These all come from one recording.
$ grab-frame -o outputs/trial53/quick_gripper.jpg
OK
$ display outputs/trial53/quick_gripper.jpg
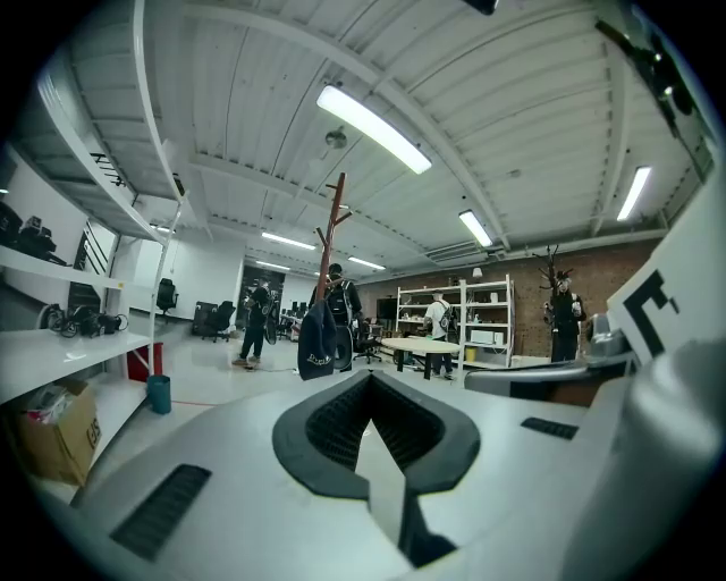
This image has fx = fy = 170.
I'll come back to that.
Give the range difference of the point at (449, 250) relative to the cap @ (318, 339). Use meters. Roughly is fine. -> 3.2 m
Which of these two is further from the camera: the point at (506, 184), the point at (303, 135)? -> The point at (506, 184)
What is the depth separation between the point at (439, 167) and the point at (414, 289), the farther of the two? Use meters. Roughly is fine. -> 2.8 m
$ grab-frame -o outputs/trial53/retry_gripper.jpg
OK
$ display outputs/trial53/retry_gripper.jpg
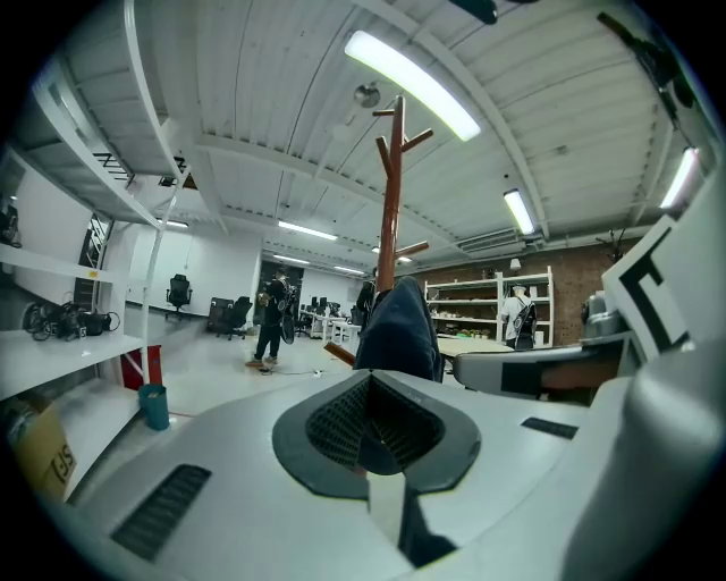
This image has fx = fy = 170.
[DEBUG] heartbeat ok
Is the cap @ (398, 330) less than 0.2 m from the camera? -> Yes
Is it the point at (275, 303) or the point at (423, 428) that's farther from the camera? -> The point at (275, 303)
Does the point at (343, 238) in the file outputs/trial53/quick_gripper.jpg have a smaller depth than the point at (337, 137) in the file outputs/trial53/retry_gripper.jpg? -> No
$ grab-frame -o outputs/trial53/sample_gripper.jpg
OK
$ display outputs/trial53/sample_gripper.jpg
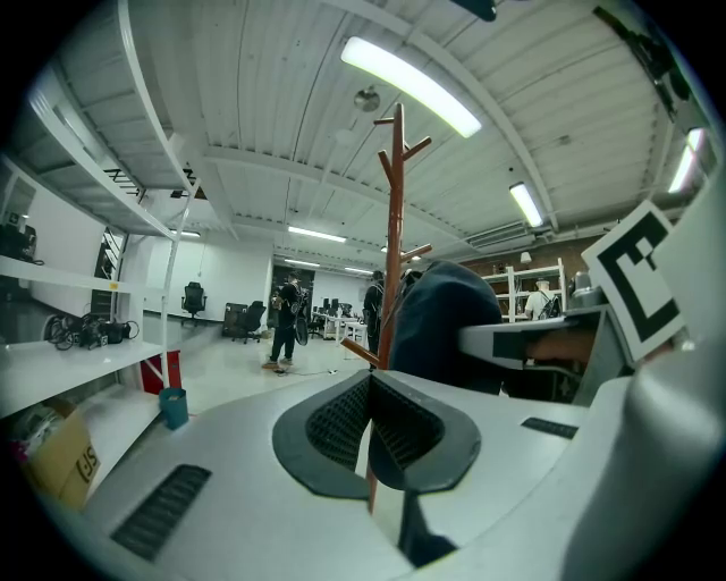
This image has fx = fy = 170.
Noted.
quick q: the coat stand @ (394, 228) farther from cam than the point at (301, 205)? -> No
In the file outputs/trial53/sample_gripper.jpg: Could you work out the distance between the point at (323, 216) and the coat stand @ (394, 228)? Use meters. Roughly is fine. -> 3.3 m
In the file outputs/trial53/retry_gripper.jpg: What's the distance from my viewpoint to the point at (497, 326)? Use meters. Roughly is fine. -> 2.7 m
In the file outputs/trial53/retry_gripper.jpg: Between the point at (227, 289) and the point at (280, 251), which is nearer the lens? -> The point at (227, 289)
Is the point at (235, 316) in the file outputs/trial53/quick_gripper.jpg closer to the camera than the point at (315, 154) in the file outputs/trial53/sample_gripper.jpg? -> No
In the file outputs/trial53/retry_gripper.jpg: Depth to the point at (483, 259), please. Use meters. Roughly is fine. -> 3.5 m
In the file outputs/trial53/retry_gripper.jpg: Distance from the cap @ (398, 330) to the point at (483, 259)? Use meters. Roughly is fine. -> 4.4 m
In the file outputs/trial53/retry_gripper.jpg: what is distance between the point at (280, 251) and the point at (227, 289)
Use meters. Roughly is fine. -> 1.8 m
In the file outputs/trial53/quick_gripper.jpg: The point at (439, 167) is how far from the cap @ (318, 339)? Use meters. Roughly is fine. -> 2.3 m
